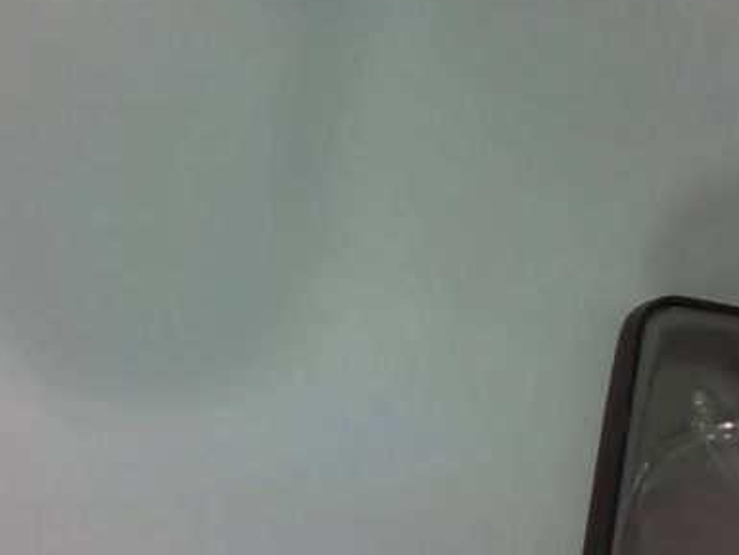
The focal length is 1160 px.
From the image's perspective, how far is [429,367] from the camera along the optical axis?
255 millimetres

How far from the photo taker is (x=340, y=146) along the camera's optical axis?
0.256 m

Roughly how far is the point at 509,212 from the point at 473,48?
38 mm

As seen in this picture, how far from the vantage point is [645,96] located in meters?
0.263

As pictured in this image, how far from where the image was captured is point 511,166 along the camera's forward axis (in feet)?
0.850

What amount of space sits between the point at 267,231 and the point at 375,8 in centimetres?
5.5

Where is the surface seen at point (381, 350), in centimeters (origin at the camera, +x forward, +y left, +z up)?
(25.4, -0.3, -1.6)

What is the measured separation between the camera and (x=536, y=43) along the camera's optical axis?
0.262 m

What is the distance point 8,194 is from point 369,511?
0.336 feet

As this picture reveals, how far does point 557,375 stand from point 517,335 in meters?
0.013

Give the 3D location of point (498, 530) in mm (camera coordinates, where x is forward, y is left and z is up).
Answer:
(253, -28, -55)

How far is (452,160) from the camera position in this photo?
0.847 feet

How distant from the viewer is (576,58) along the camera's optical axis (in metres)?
0.262

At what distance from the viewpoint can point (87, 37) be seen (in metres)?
0.253

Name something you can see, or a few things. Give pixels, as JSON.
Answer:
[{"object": "case", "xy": [609, 548]}]
